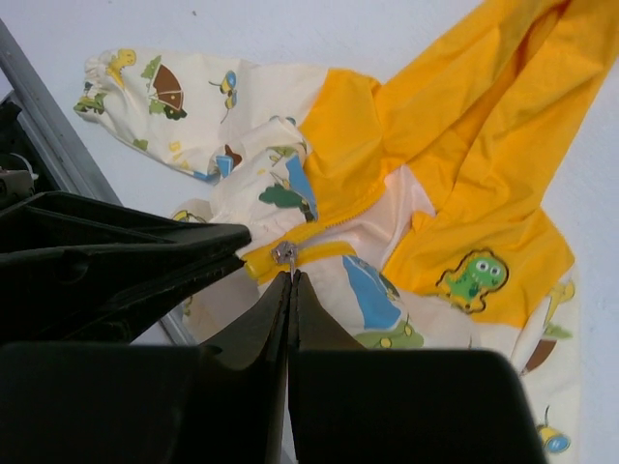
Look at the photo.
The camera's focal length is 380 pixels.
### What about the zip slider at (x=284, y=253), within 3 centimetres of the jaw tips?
yes

